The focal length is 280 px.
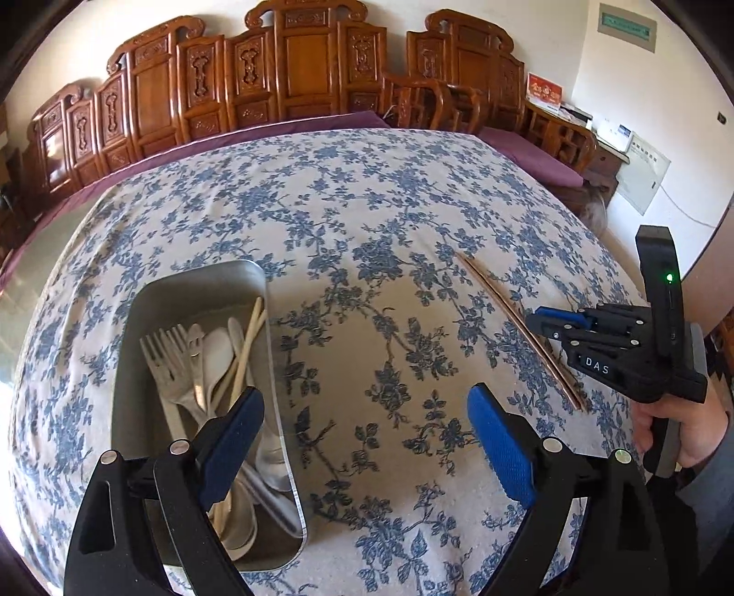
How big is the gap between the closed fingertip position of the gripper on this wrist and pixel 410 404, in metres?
0.082

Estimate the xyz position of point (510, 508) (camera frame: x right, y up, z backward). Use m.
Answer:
(0.105, -0.143, -0.148)

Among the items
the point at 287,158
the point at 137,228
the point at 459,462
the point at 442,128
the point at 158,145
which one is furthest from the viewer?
the point at 158,145

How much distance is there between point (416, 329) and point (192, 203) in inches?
14.83

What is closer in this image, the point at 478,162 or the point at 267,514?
the point at 267,514

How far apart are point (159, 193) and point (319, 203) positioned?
33.2 cm

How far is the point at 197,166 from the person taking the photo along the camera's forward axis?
43.9cm

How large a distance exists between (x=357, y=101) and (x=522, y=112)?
3.011ft

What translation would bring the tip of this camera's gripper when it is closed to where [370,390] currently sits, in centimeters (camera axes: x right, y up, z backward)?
(0.3, -2.4, -7.3)

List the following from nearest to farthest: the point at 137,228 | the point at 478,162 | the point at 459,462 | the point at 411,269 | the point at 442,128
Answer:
the point at 459,462 → the point at 411,269 → the point at 137,228 → the point at 478,162 → the point at 442,128

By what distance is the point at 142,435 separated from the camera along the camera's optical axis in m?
0.142

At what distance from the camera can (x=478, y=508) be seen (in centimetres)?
15.0

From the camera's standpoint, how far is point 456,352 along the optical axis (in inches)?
8.92

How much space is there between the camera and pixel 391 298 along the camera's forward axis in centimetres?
25.7

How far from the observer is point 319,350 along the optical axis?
22.1 cm

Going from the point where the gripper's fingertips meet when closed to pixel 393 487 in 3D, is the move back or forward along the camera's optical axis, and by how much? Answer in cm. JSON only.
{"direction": "forward", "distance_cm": 3.1}

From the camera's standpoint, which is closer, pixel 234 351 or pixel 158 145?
pixel 234 351

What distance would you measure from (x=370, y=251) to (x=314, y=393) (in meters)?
0.162

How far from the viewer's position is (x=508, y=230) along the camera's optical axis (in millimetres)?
345

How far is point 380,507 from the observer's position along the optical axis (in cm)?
15.2

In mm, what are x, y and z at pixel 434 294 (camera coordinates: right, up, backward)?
(64, 17, -264)

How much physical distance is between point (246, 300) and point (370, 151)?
40.0cm

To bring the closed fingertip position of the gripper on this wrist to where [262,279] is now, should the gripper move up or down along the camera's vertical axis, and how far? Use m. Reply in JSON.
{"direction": "up", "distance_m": 0.059}

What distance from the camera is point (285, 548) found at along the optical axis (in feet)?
0.419

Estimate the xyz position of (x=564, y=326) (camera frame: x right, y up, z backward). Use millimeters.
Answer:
(169, -12, -197)

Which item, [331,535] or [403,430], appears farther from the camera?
[403,430]

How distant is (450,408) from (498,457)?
0.120 metres
